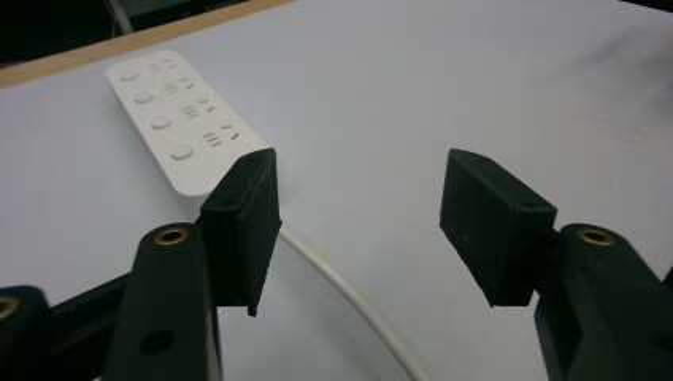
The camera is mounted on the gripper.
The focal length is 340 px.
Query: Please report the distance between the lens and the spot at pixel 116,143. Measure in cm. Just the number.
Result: 29.0
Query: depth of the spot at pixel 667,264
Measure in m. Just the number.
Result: 0.209
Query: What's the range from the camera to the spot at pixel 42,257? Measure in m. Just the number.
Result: 0.214
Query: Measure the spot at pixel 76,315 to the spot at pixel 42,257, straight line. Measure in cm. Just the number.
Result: 20.0
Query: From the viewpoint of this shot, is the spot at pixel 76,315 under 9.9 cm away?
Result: Yep
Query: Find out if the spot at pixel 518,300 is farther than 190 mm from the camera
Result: Nope
